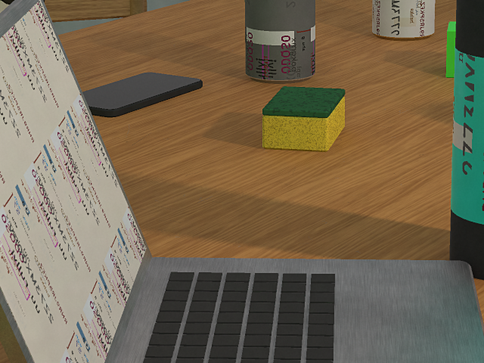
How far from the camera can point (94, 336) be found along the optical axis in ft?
3.06

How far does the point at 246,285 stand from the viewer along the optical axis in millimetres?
1078

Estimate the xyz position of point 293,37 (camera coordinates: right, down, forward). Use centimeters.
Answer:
(5.3, -14.9, 169.2)

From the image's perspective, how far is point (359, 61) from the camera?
5.941 feet

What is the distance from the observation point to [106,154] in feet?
3.65

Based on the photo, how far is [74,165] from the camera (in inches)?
40.23

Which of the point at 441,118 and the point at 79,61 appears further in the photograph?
the point at 79,61

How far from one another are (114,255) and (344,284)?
156 mm

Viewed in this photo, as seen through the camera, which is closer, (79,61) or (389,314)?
(389,314)

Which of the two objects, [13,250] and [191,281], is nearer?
[13,250]

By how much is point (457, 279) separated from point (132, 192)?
34.2cm

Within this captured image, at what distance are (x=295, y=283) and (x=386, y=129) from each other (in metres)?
0.47

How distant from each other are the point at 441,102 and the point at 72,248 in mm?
742

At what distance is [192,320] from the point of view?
3.341ft

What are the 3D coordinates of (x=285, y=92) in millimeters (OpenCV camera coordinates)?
(40, -82, 1506)

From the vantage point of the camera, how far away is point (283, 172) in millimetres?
1384

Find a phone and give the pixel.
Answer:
(138, 93)

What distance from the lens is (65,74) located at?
1080mm
